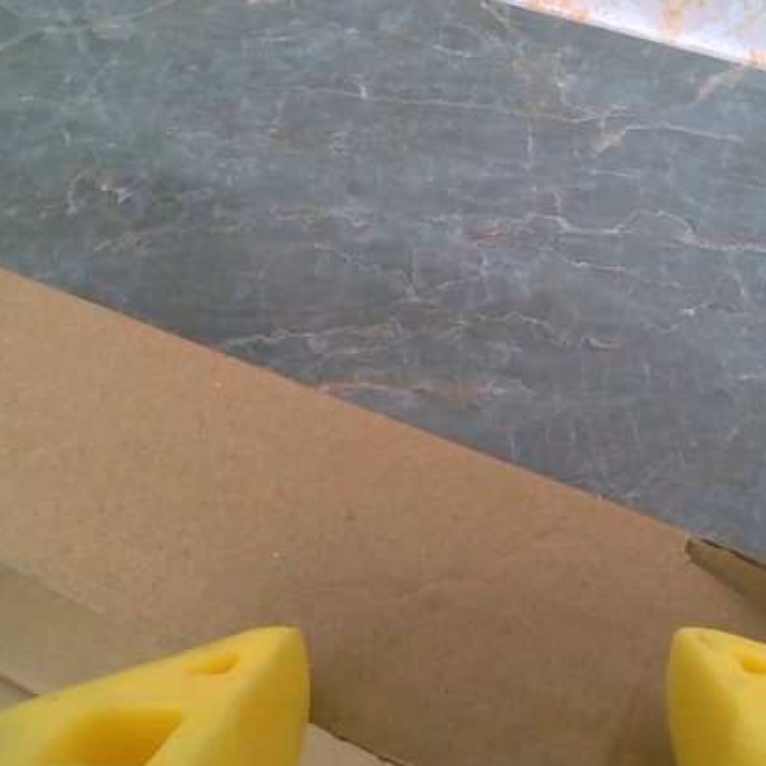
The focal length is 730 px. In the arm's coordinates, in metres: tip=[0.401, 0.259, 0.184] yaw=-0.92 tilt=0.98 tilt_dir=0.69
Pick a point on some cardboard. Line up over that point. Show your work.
Cardboard: pixel (487, 611)
Where the gripper would land: (493, 679)
Error right in the picture ~ -0.001 m
Error up in the picture ~ 0.011 m
Picture right, in the arm's axes = (cos(yaw), sin(yaw)) = (cos(-0.92), sin(-0.92)) = (0.606, -0.796)
Picture up, in the arm's axes = (-sin(yaw), cos(yaw)) = (0.796, 0.606)
Move = error right * picture right + error up * picture up = -0.001 * (0.606, -0.796) + 0.011 * (0.796, 0.606) = (0.008, 0.007) m
New position = tip + move = (0.401, 0.259) + (0.008, 0.007) = (0.409, 0.266) m
Length of the move = sqrt(0.008**2 + 0.007**2) = 0.011 m
Lined up before the move (within 0.02 m)? 0.011 < 0.02, so yes
